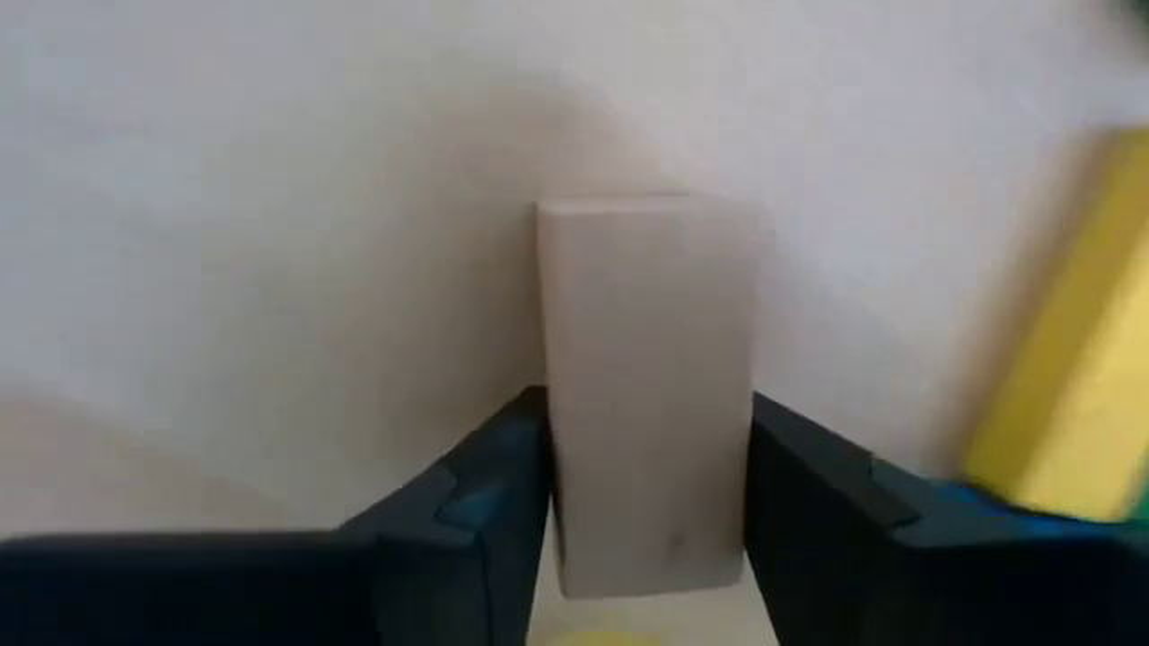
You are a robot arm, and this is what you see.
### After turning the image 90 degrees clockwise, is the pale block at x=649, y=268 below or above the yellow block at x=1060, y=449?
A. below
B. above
B

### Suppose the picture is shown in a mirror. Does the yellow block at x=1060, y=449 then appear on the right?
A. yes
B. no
B

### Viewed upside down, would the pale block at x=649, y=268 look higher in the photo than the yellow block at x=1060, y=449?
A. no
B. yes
A

